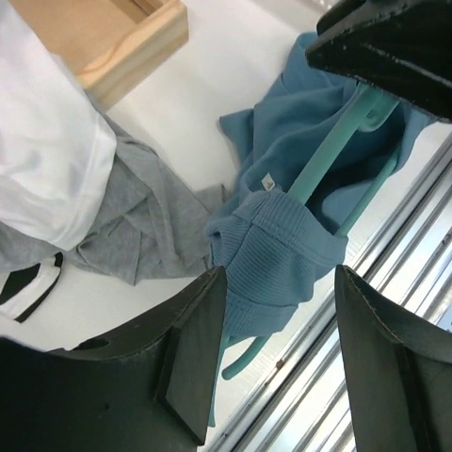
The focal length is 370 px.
gripper pushed 6 cm where it points... still short of the grey garment at (x=145, y=235)? Format: JSON -> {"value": true}
Horizontal alignment with the grey garment at (x=145, y=235) requires moving which way, left or right? Format: JSON -> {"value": "left"}
